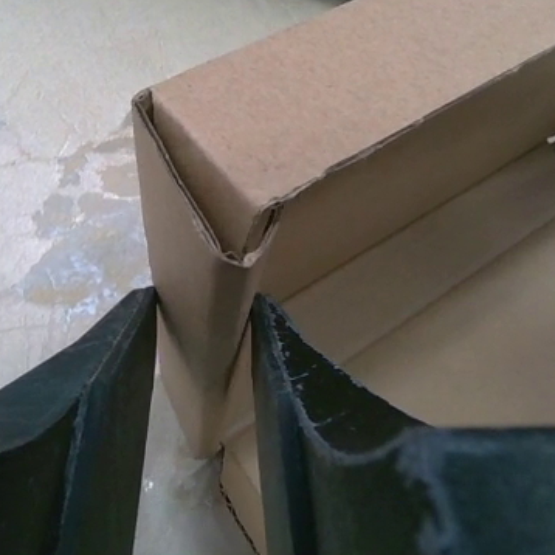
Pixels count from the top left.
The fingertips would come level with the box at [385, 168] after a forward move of 0.046 m.
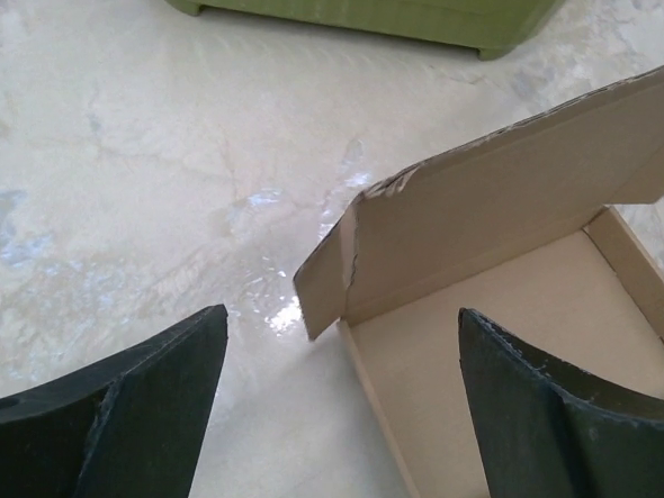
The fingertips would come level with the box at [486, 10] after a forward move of 0.251 m.
